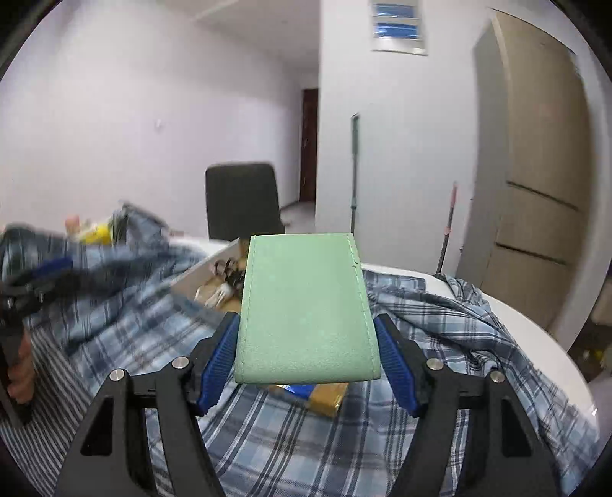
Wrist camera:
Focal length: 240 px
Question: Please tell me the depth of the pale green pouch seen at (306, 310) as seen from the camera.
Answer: 12.1 centimeters

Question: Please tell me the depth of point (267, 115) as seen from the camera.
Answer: 286.5 centimeters

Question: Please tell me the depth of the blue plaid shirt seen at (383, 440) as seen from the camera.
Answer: 15.4 centimeters

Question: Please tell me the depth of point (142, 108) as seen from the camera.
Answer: 123.3 centimeters

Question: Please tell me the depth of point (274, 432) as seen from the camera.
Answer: 16.6 centimeters

